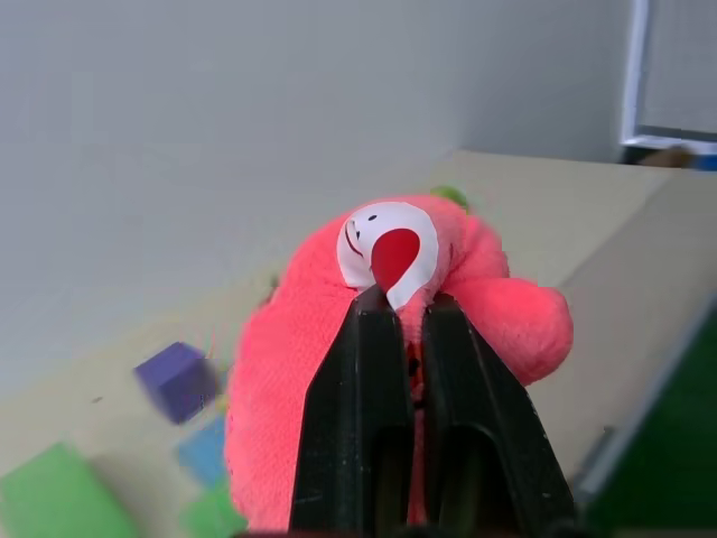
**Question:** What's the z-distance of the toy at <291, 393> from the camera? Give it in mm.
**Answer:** 106

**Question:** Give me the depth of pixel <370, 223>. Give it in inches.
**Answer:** 4.1

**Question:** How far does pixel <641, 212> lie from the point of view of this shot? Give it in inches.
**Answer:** 21.5

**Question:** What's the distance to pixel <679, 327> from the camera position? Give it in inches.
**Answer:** 14.5

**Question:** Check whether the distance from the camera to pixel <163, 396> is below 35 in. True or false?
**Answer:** true

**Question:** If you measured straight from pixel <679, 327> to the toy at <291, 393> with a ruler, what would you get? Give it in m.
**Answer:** 0.391

